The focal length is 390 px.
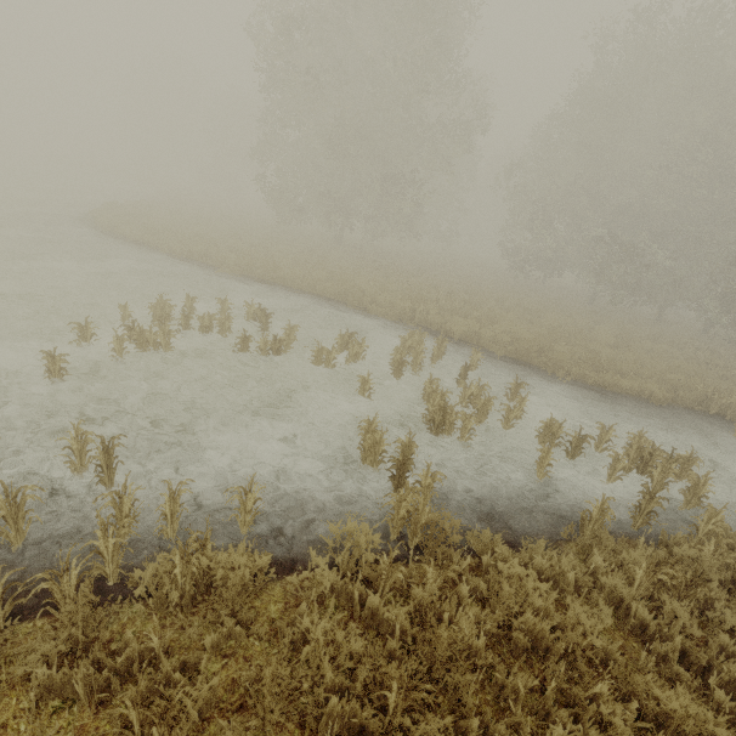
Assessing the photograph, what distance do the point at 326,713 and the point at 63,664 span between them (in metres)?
2.10

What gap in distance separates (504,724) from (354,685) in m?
1.21

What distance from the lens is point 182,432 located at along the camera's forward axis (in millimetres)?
6335

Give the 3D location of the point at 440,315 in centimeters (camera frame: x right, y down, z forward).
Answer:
(286, -207, 1538)

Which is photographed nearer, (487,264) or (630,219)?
(630,219)

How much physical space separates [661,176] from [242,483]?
26638mm

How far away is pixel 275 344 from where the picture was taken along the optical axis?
30.5ft

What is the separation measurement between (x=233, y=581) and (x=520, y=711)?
2.61 meters

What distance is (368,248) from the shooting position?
101 ft

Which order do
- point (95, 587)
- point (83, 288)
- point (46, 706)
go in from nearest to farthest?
point (46, 706) → point (95, 587) → point (83, 288)

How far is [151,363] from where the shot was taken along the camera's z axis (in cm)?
839

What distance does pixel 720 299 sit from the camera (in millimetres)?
20446

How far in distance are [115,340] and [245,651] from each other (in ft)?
21.4

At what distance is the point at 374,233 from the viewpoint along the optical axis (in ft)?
96.0

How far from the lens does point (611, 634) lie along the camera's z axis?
4.24 m

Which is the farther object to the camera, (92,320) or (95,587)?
(92,320)

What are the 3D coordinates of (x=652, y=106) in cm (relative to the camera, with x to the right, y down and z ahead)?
(1748, -1604, 2415)

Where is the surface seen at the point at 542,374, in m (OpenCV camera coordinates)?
(5.52, 0.22, 12.28)

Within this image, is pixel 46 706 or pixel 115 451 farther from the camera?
pixel 115 451

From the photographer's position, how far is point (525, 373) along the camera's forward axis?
39.7 feet

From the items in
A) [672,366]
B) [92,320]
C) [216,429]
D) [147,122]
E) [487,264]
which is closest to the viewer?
[216,429]

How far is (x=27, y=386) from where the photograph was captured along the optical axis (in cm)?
673
